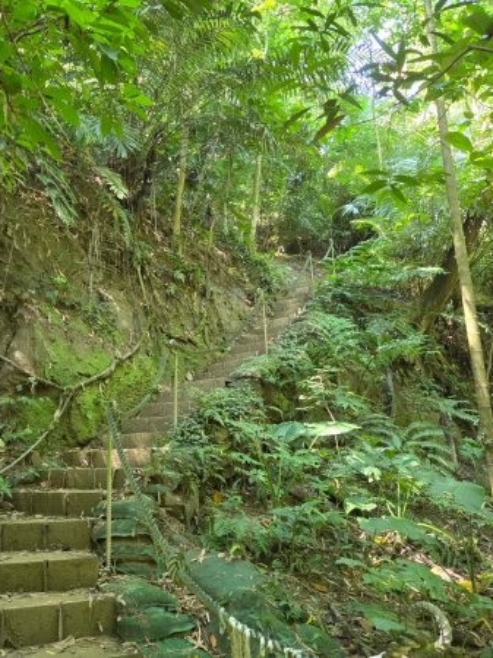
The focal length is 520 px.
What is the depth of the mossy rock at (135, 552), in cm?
358.2
